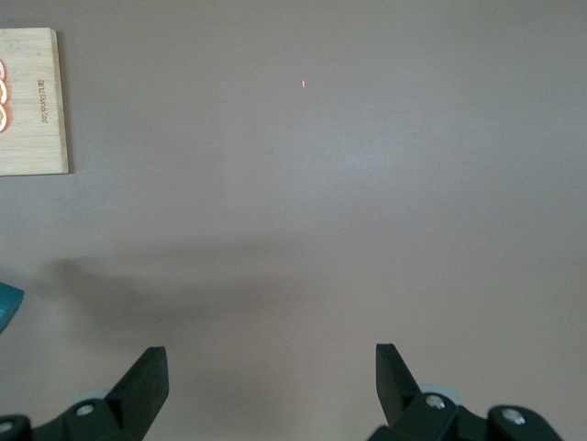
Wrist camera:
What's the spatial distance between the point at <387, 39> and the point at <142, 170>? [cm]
About 47.1cm apart.

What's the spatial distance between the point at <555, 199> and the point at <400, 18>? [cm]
About 40.8cm apart.

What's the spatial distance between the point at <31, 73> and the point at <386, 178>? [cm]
About 62.4cm apart.

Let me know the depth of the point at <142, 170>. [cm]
It's about 61.3cm away.

